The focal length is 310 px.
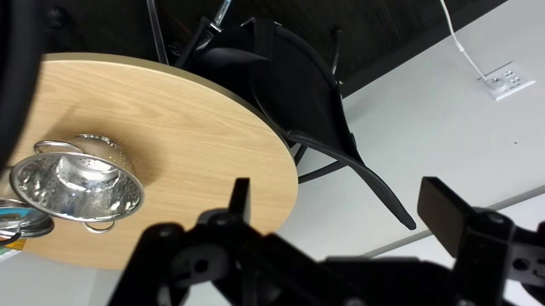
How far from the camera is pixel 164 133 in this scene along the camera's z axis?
2.287 feet

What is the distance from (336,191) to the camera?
4.247ft

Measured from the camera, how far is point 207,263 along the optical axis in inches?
4.54

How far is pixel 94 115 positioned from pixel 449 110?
3.863 feet

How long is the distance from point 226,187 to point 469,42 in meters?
1.18

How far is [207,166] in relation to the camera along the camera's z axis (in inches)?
31.04

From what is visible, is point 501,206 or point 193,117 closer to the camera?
point 193,117

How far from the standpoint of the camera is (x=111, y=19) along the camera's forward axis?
1.22 m

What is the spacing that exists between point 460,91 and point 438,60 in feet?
0.66

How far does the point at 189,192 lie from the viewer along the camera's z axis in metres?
0.85

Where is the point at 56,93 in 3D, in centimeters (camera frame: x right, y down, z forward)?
(-41.7, -11.7, 59.9)

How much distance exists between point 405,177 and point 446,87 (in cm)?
41.2

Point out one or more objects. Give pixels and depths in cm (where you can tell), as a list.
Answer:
- metal colander (81, 183): 67.8 cm
- chair (298, 93)
- table (213, 149): 74.8 cm

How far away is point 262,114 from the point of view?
704 mm

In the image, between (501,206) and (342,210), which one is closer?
(501,206)

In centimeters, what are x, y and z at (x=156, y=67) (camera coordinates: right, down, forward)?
(-22.5, -16.5, 59.5)

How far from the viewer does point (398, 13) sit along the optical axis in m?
1.35

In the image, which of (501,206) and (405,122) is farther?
(405,122)
